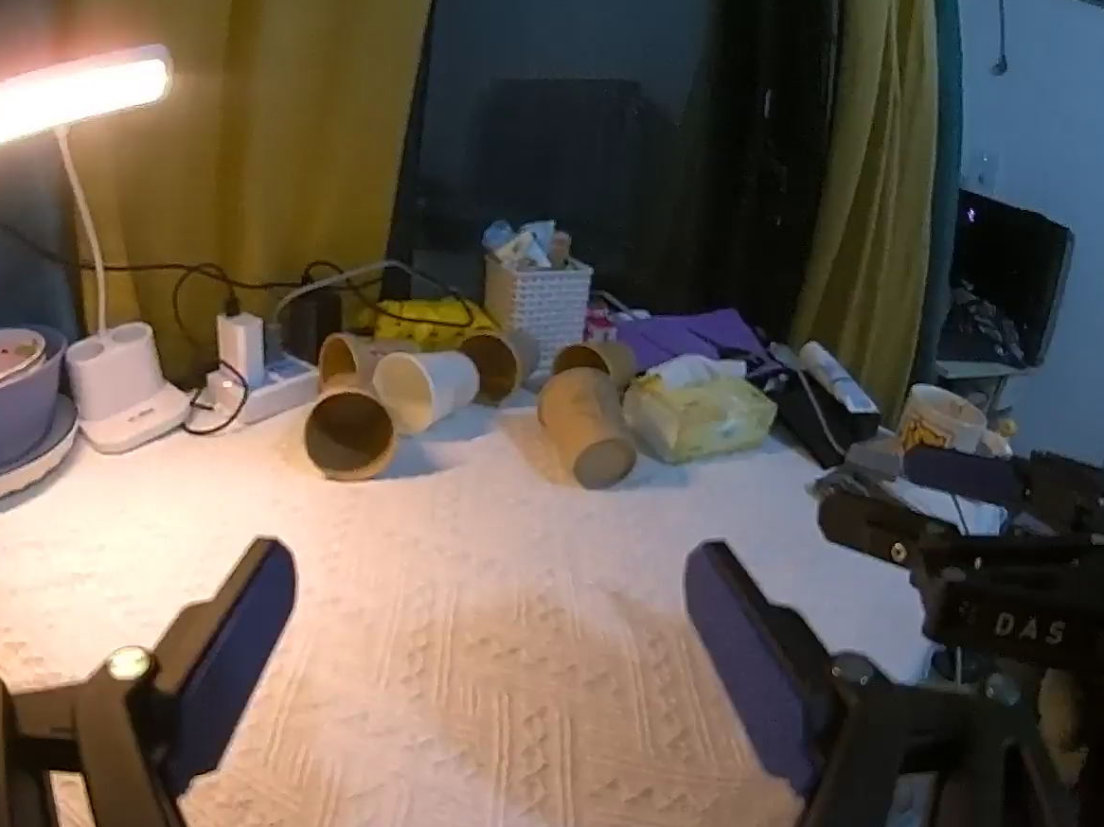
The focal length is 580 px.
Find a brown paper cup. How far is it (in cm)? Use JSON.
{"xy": [581, 402], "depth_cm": 44.9}
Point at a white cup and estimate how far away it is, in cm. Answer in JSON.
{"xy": [418, 389], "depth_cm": 47.6}
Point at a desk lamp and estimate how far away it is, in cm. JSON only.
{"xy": [123, 397], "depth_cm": 44.1}
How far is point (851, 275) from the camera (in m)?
0.975
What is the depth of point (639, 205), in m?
1.036
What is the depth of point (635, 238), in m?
1.063
